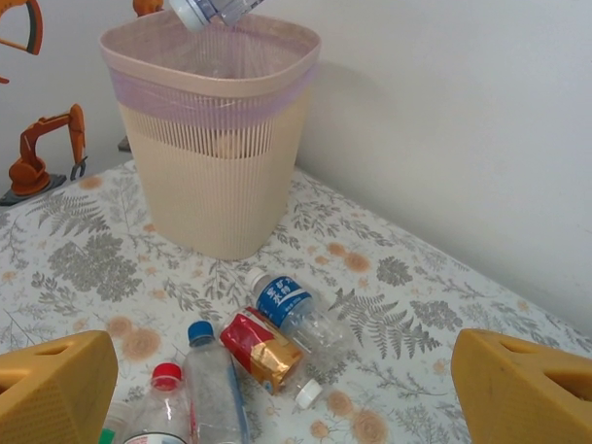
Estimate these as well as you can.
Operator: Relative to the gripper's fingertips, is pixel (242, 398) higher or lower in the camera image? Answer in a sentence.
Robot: Pixel (242, 398) is lower in the camera image.
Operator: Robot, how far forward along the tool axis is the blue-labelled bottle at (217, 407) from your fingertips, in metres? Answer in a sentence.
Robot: Along the gripper's pointing direction, the blue-labelled bottle at (217, 407) lies ahead of the fingertips by 0.190 m.
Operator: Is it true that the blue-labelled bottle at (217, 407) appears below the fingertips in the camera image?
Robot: Yes.
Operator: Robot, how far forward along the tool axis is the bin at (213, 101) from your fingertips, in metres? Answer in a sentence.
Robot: Along the gripper's pointing direction, the bin at (213, 101) lies ahead of the fingertips by 0.336 m.
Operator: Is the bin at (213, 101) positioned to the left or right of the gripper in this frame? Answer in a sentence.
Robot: With the gripper as reference, the bin at (213, 101) sits to the left.
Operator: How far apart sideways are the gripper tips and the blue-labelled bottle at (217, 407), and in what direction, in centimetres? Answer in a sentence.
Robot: For the fingers to line up with the blue-labelled bottle at (217, 407), the hand should shift 6.6 cm left.
